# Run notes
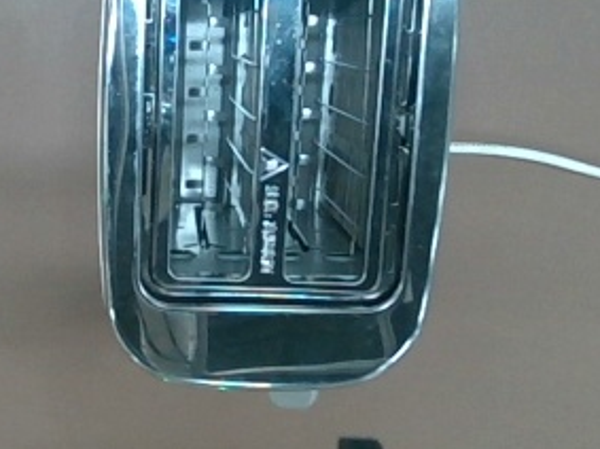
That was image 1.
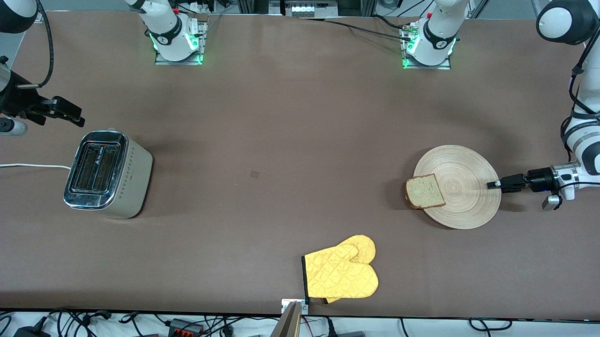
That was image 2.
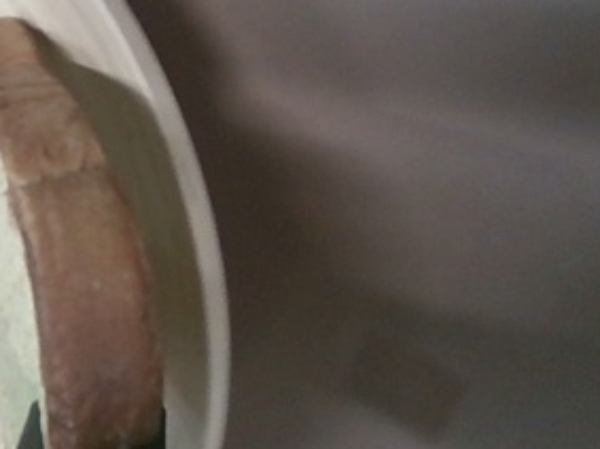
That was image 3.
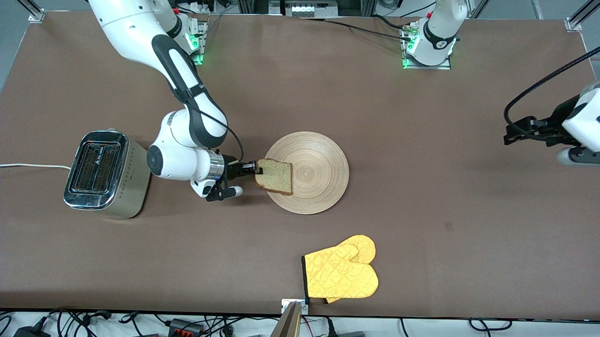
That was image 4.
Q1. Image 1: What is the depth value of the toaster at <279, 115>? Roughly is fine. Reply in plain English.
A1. The toaster at <279, 115> sits 359mm from the camera.

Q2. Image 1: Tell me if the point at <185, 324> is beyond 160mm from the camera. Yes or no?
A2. Yes

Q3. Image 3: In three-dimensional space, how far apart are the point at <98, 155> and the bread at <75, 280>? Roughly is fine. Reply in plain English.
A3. The 3D distance between the point at <98, 155> and the bread at <75, 280> comes to 23mm.

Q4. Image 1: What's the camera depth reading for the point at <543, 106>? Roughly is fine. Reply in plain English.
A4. Along the camera's viewing axis, the point at <543, 106> is 571mm out.

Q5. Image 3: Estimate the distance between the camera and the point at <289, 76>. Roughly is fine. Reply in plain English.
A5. The distance between the lens and the point at <289, 76> is 222mm.

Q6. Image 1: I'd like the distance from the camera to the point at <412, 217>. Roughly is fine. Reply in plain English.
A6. The depth of the point at <412, 217> is 381mm.

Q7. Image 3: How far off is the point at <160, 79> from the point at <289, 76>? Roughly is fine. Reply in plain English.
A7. The point at <160, 79> lies at a distance from the point at <289, 76> of about 44mm.

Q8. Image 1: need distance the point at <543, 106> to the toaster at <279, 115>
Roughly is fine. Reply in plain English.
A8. The real-world distance between the point at <543, 106> and the toaster at <279, 115> is approximately 272mm.

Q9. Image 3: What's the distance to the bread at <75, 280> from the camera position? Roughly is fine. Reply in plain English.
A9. The bread at <75, 280> is at a depth of 122mm.

